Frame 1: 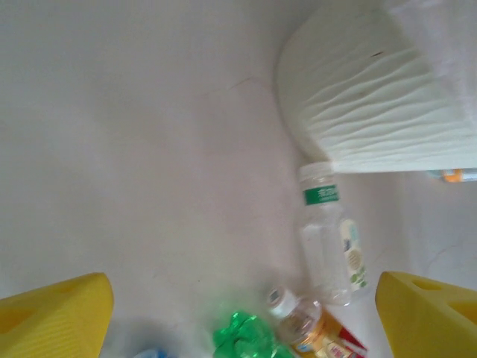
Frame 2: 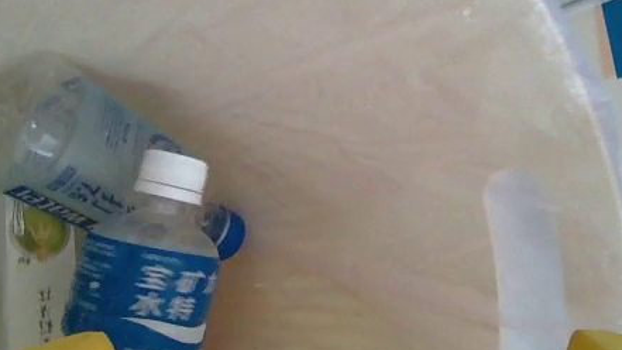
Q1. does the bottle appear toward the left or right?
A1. left

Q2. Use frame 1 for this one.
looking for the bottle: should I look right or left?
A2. right

